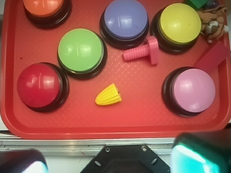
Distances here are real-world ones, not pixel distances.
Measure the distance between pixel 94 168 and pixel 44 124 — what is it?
0.114 meters

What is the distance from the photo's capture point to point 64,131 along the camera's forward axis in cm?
27.2

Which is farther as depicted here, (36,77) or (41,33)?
(41,33)

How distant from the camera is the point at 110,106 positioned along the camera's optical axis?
286mm

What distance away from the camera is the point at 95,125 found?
0.281 m

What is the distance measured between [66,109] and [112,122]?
82mm

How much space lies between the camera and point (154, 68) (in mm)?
300

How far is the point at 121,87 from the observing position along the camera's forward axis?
29.2 centimetres

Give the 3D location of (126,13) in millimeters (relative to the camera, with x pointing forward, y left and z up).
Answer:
(274, -18, 119)

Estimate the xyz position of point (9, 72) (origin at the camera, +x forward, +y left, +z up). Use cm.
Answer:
(27.9, 18.6, 2.5)

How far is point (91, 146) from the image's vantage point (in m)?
0.270

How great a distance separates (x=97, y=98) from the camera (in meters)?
0.272

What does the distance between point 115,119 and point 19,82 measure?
169 mm

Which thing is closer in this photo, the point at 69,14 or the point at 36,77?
the point at 36,77

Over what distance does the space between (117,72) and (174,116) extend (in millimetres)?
128

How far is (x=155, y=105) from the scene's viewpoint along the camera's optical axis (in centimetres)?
29.2

